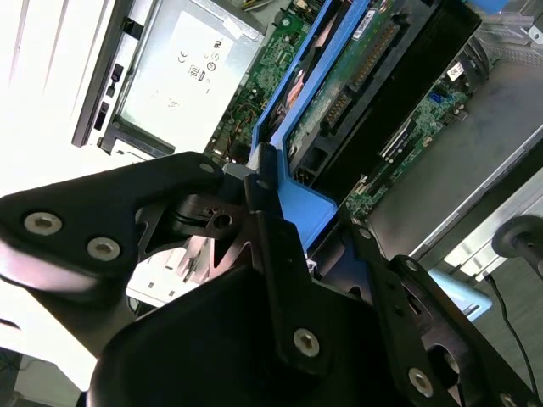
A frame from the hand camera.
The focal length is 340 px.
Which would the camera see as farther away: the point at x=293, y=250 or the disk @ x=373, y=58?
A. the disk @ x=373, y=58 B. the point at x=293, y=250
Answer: A. the disk @ x=373, y=58
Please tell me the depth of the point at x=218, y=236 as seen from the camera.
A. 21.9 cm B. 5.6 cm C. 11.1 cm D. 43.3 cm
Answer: C. 11.1 cm
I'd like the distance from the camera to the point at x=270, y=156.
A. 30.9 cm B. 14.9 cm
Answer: B. 14.9 cm
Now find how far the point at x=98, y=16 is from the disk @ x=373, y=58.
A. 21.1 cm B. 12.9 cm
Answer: A. 21.1 cm
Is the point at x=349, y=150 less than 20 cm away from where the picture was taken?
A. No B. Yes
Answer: B. Yes
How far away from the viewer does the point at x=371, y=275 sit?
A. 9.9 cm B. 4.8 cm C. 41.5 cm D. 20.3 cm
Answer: A. 9.9 cm
